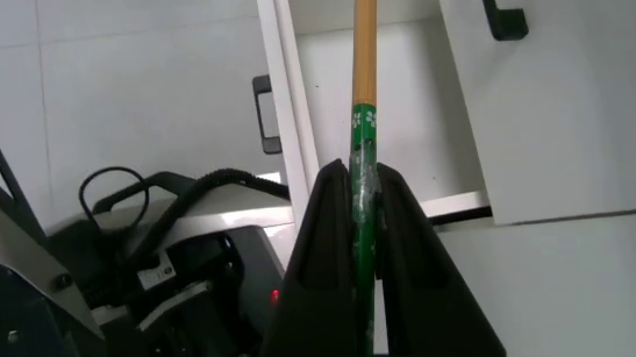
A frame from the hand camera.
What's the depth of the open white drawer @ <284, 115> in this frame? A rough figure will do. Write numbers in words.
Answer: thirty-seven centimetres
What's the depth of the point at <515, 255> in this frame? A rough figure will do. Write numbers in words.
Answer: thirty-one centimetres
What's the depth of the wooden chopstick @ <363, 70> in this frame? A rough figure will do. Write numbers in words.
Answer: thirteen centimetres
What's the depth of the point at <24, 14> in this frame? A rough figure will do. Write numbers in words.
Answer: ninety-seven centimetres
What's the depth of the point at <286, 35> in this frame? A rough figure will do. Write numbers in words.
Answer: forty-one centimetres
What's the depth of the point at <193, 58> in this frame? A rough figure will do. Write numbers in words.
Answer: ninety-three centimetres
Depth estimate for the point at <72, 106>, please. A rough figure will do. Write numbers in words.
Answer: ninety-three centimetres
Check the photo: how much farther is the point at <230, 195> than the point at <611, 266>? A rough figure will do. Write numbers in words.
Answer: forty-five centimetres
